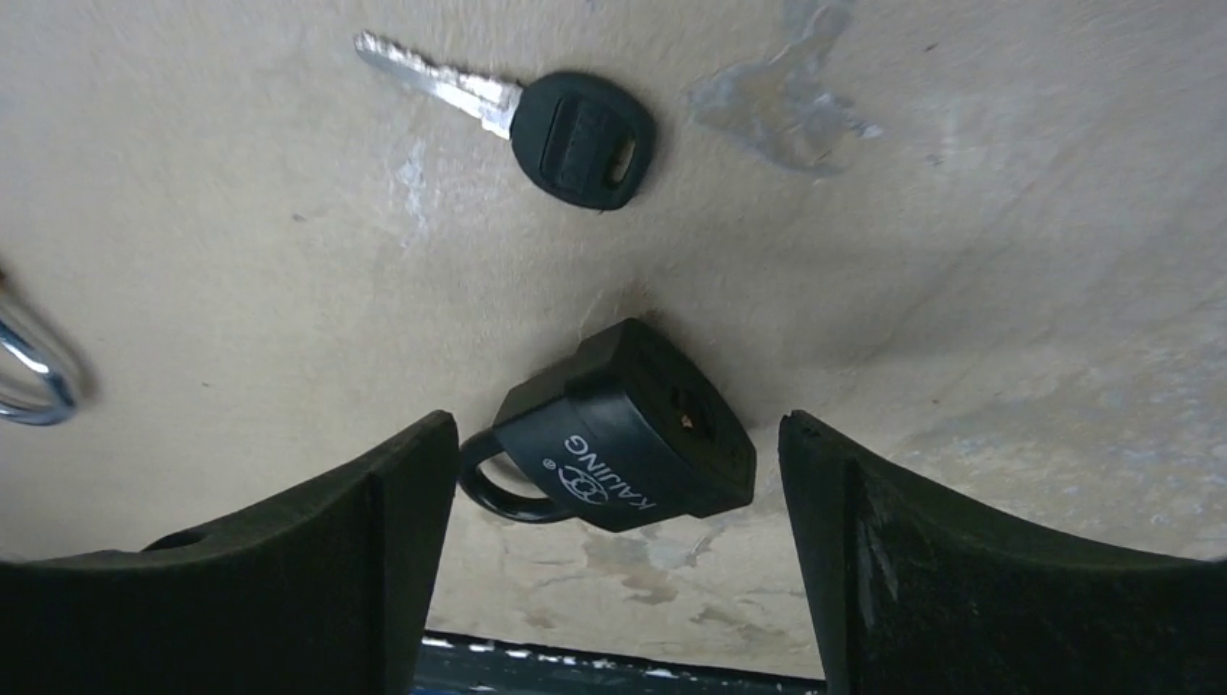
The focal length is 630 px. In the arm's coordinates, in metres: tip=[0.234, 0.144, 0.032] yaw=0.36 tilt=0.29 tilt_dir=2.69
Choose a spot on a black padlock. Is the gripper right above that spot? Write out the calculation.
Black padlock: pixel (614, 442)
Spot straight below the gripper: (618, 421)
Error right in the picture ≈ 0.000 m
Error up in the picture ≈ -0.003 m
Picture right, in the arm's axes = (cos(yaw), sin(yaw)) = (cos(0.36), sin(0.36)) = (0.936, 0.352)
Picture up, in the arm's axes = (-sin(yaw), cos(yaw)) = (-0.352, 0.936)
Move = error right * picture right + error up * picture up = 0.000 * (0.936, 0.352) + (-0.003) * (-0.352, 0.936) = (0.001, -0.003) m
Goal = tip + move = (0.234, 0.144) + (0.001, -0.003) = (0.235, 0.141) m
Length of the move = sqrt(0.001^2 + (-0.003)^2) = 0.003 m
Lined up (within 0.02 m)? 0.003 < 0.02, so yes
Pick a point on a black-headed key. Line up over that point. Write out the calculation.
Black-headed key: pixel (579, 138)
Spot straight below the gripper: (618, 421)
Error right in the picture ≈ -0.012 m
Error up in the picture ≈ 0.060 m
Picture right, in the arm's axes = (cos(yaw), sin(yaw)) = (cos(0.36), sin(0.36)) = (0.936, 0.352)
Picture up, in the arm's axes = (-sin(yaw), cos(yaw)) = (-0.352, 0.936)
Move = error right * picture right + error up * picture up = -0.012 * (0.936, 0.352) + 0.060 * (-0.352, 0.936) = (-0.032, 0.052) m
Goal = tip + move = (0.234, 0.144) + (-0.032, 0.052) = (0.202, 0.196) m
Length of the move = sqrt((-0.032)^2 + 0.052^2) = 0.061 m
Already lined up (within 0.02 m)? 0.061 >= 0.02, so no
